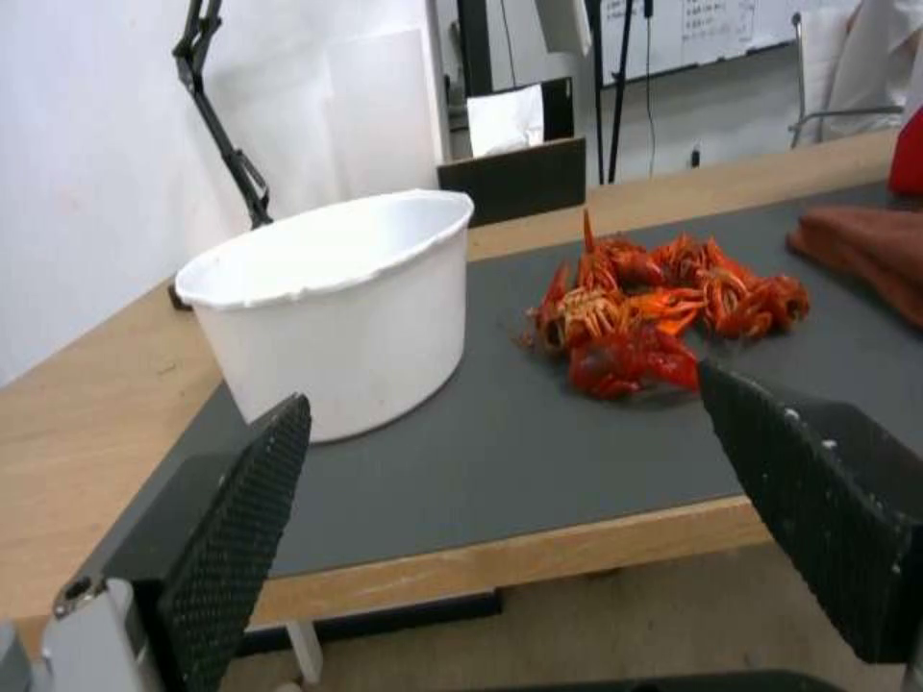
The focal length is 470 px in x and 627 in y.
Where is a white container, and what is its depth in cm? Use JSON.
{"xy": [335, 304], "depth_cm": 29.2}
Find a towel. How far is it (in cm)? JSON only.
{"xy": [873, 246], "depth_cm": 39.1}
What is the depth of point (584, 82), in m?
2.70
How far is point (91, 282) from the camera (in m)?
0.96
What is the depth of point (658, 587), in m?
1.13
